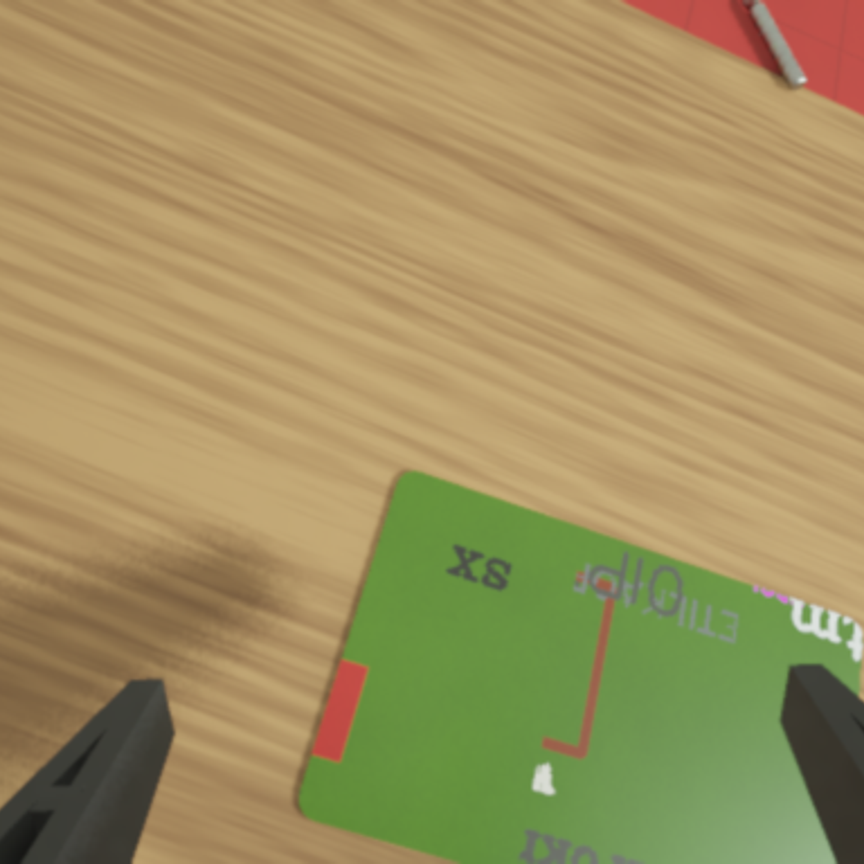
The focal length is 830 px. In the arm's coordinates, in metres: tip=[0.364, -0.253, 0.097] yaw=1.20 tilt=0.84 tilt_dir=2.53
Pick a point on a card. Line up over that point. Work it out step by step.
Card: at (565, 698)
Where the gripper would land if it went straight down: (409, 717)
Offset right in the image ~ 0.025 m
Offset up in the image ~ 0.003 m
Image right, in the arm's axes = (cos(yaw), sin(yaw)) = (cos(1.20), sin(1.20)) = (0.362, 0.932)
Image up, in the arm's axes = (-sin(yaw), cos(yaw)) = (-0.932, 0.362)
Move = offset right * image right + offset up * image up = 0.025 * (0.362, 0.932) + 0.003 * (-0.932, 0.362) = (0.006, 0.024) m
Goal = tip + move = (0.364, -0.253) + (0.006, 0.024) = (0.370, -0.229) m
Length of the move = sqrt(0.006**2 + 0.024**2) = 0.025 m
Lined up before the move (within 0.02 m)? 0.025 >= 0.02, so no
